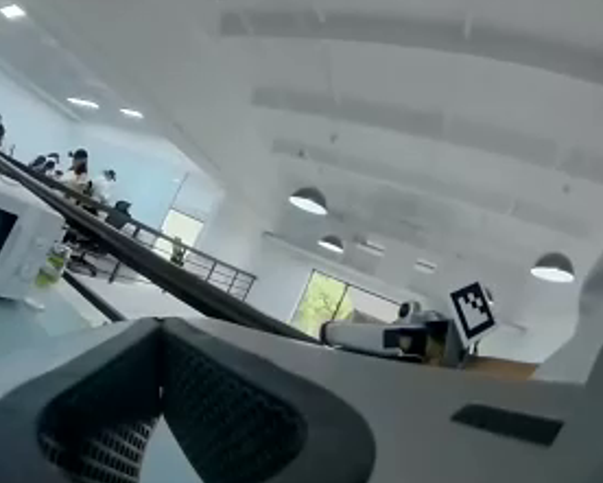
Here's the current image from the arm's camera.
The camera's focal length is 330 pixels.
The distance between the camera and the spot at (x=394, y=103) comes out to 4.38 m.
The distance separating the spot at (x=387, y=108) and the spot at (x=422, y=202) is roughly 2.32 m.
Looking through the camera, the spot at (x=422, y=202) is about 6.36 m away.
